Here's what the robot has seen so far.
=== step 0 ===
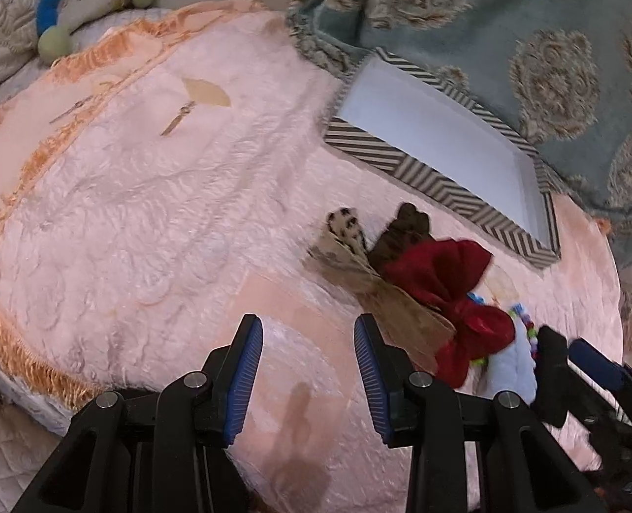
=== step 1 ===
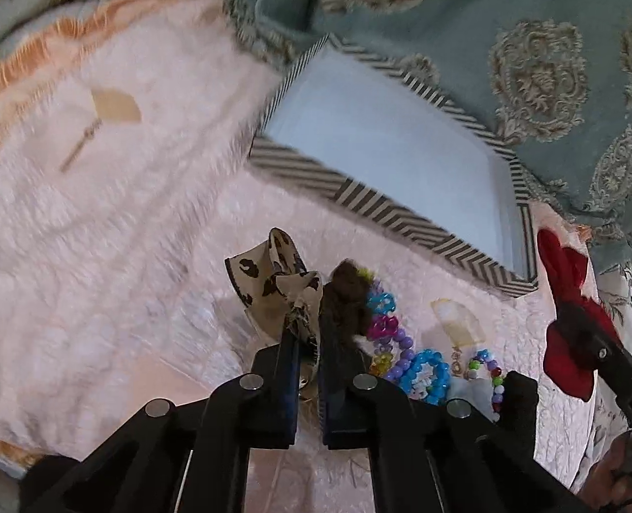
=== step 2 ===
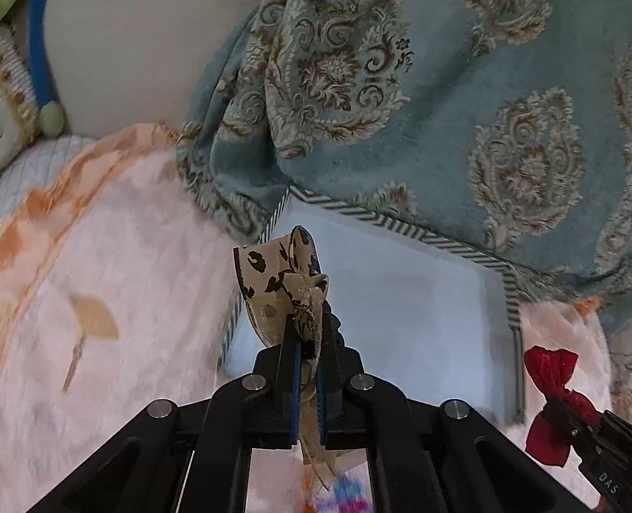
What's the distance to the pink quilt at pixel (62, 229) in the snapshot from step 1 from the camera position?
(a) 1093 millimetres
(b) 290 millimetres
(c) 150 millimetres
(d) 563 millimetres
c
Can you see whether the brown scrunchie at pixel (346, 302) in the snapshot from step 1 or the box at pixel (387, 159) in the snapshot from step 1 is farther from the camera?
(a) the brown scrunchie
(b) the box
b
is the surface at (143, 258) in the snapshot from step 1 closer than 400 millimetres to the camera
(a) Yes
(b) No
a
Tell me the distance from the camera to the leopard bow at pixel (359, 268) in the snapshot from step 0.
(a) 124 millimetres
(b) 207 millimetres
b
